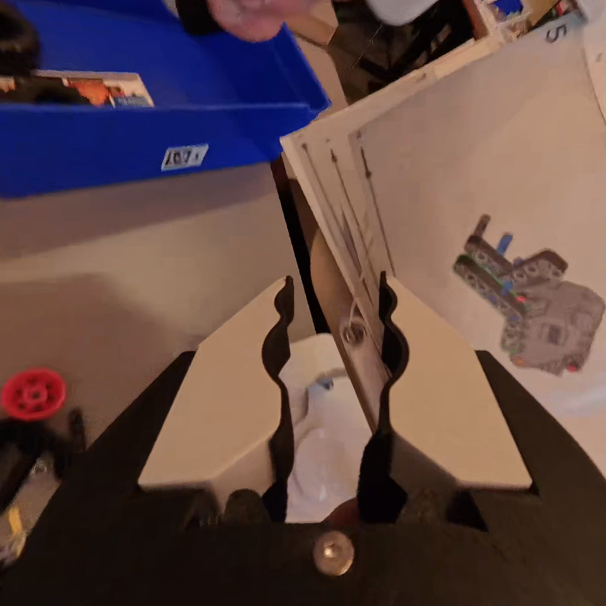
[request] Which is closer to the camera if you compare the point at <359, 522> and the point at <405, 163>?
[reply] the point at <405, 163>
[request] Which is closer to the camera if you compare the point at <7, 177> and the point at <487, 194>?
[reply] the point at <487, 194>
[request] Which is closer to the camera if you compare the point at <73, 277> and the point at <411, 432>?
[reply] the point at <411, 432>
[request] How much is the distance from the point at <411, 432> to the point at <359, 522>?
[reply] about 20.2 centimeters
[request] Tell me the distance from the viewpoint to the point at <428, 376>.
[reply] about 8.1 centimeters
[request] distance the point at <73, 277> and the point at <7, 177>
[reply] about 7.3 centimeters
